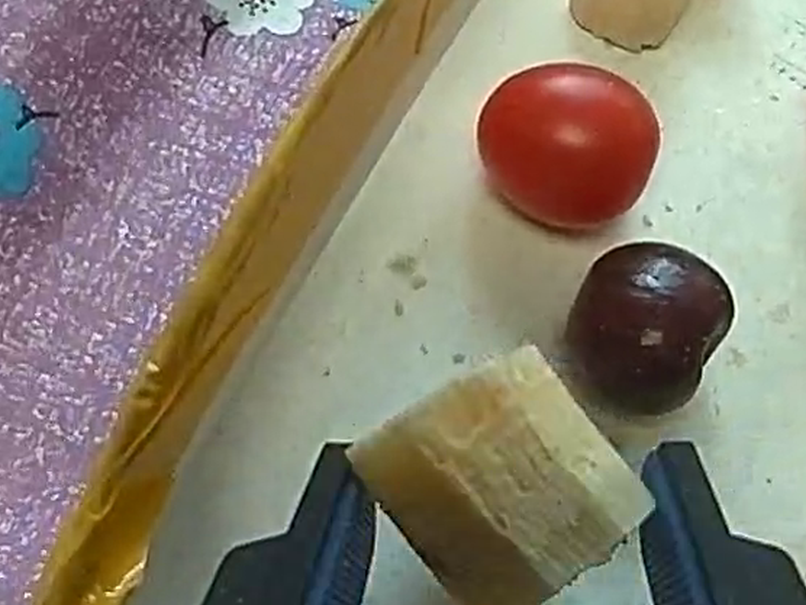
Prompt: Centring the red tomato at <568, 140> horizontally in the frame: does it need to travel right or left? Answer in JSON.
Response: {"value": "left"}

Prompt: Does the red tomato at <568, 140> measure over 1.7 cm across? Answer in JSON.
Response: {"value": true}

